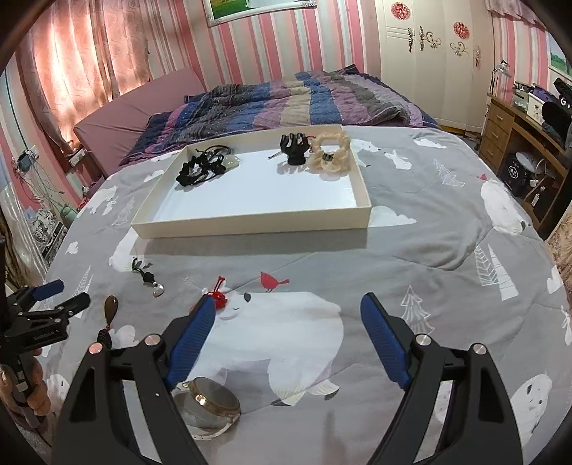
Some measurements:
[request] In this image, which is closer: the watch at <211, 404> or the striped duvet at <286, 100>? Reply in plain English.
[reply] the watch
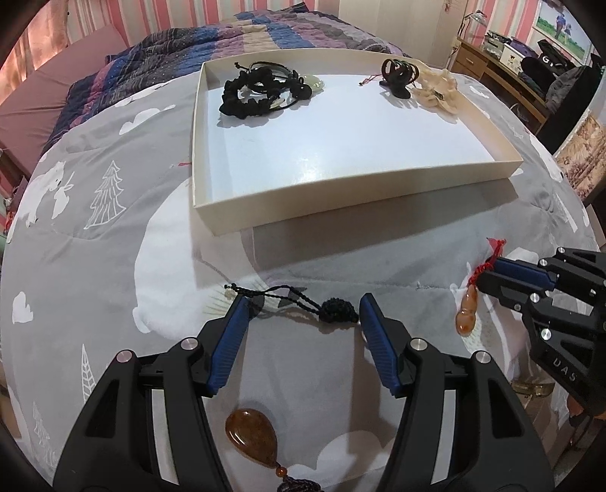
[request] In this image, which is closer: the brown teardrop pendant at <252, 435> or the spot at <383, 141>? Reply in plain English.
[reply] the brown teardrop pendant at <252, 435>
